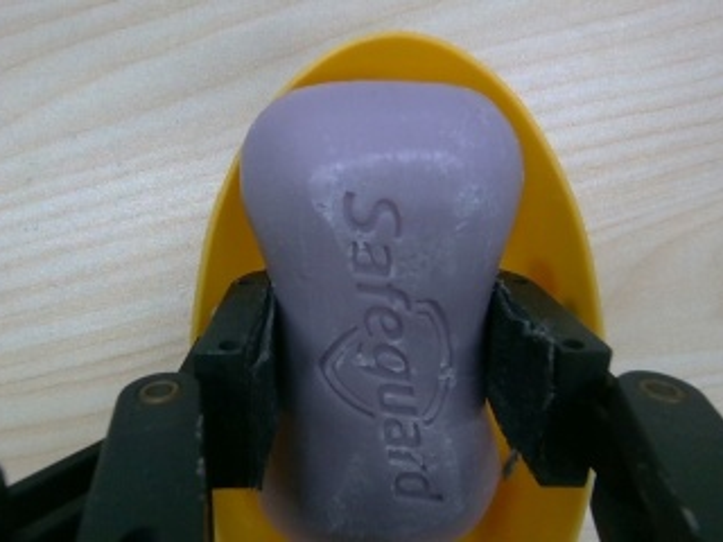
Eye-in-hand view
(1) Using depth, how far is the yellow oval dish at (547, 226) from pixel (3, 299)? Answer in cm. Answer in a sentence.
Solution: I get 16 centimetres.
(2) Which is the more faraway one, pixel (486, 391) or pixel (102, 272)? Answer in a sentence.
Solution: Pixel (102, 272) sits farther back.
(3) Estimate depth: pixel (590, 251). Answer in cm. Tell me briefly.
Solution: Roughly 15 centimetres.
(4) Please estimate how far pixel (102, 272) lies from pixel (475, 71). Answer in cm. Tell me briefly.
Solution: 13 centimetres
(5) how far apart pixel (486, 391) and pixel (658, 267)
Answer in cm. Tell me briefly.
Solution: Somewhere around 10 centimetres.
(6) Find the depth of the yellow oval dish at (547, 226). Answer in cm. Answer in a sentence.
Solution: I'd estimate 15 centimetres.
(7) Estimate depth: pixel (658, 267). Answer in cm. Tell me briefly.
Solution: 15 centimetres or so.
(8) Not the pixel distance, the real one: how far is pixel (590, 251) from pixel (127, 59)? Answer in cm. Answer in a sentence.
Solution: My estimate is 15 centimetres.
